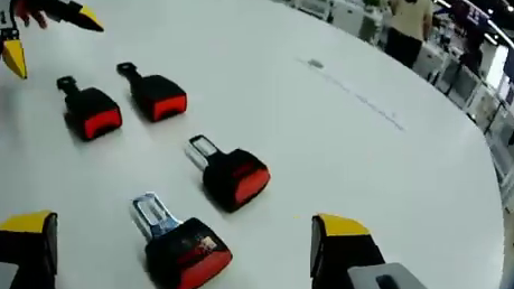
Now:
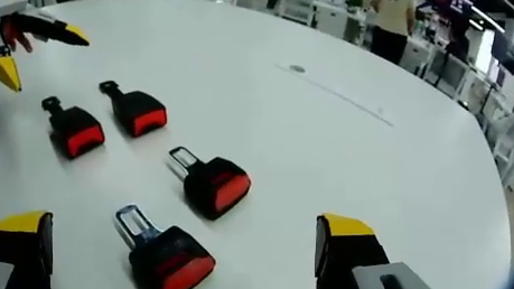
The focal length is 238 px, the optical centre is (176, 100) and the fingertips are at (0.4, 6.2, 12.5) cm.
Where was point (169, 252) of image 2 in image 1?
[187, 245]
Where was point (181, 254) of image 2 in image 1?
[200, 248]
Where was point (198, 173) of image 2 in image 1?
[218, 164]
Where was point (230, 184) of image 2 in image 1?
[250, 177]
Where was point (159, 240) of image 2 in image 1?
[177, 231]
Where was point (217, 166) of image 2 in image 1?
[238, 158]
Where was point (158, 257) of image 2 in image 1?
[175, 249]
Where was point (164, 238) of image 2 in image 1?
[182, 229]
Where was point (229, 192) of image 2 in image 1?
[248, 185]
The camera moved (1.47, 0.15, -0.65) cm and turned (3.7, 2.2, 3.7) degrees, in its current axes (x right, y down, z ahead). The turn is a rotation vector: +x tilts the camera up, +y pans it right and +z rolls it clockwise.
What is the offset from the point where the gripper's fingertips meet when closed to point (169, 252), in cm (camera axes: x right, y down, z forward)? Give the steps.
In image 1: (187, 245)
Lens distortion: too large to triangulate
Depth ≈ 14.0 cm
Right of the camera ≈ -0.5 cm
Down from the camera ≈ 10.5 cm
Offset = (right, down, depth) - fingertips = (-0.5, 10.5, 14.0) - (0.4, 6.2, 12.5) = (-0.9, 4.3, 1.5) cm
Between the fingers? no
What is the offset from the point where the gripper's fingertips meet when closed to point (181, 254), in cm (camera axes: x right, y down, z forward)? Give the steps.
In image 1: (200, 248)
Lens distortion: too large to triangulate
Depth ≈ 13.8 cm
Right of the camera ≈ 0.4 cm
Down from the camera ≈ 10.5 cm
Offset = (right, down, depth) - fingertips = (0.4, 10.5, 13.8) - (0.4, 6.2, 12.5) = (0.0, 4.3, 1.3) cm
Between the fingers? no
